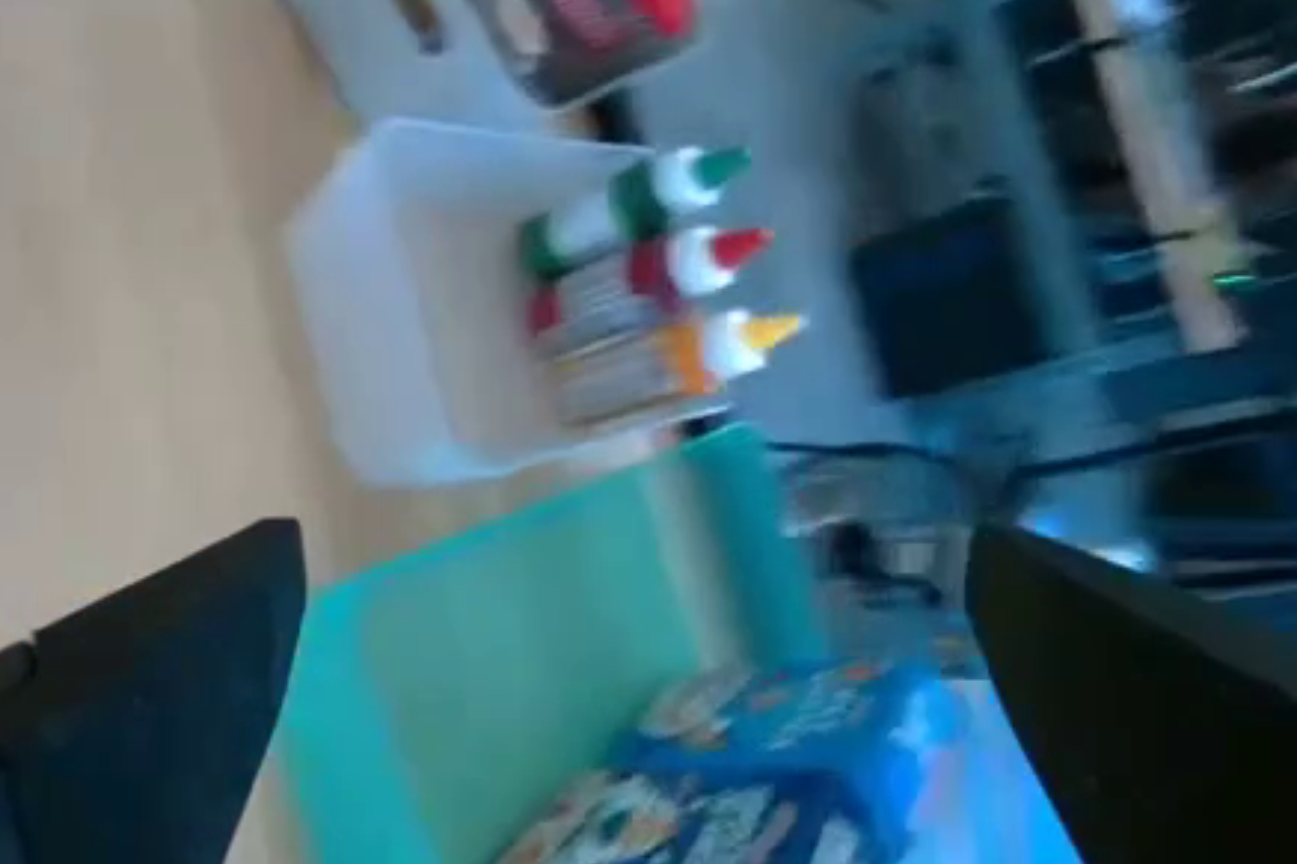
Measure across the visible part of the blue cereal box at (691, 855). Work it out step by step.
Real size ≈ 13.3 cm
Edges: (506, 855), (871, 855)
Size in pixels = 871 − 506 = 365 px
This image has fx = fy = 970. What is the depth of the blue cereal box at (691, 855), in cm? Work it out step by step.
Depth = focal length × real size / size in pixels = 970 × 13.3 / 365 = 35.3 cm
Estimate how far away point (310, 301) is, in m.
0.353
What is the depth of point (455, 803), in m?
0.359
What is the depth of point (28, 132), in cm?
30.2
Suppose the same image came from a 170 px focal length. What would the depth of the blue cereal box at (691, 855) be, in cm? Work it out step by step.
Depth = focal length × real size / size in pixels = 170 × 13.3 / 365 = 6.2 cm
